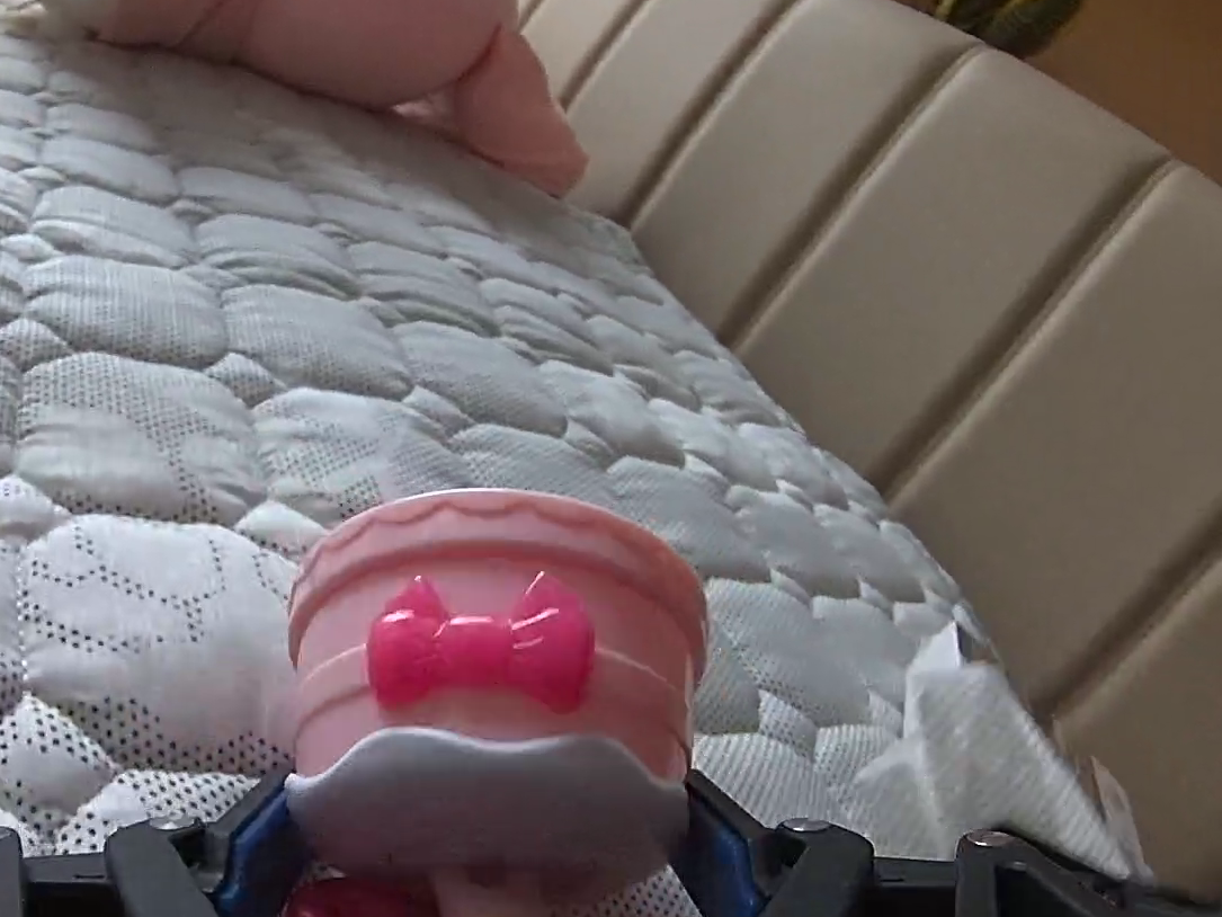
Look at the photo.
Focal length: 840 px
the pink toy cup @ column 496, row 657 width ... 5.9 cm.
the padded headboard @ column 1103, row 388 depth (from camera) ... 38.1 cm.
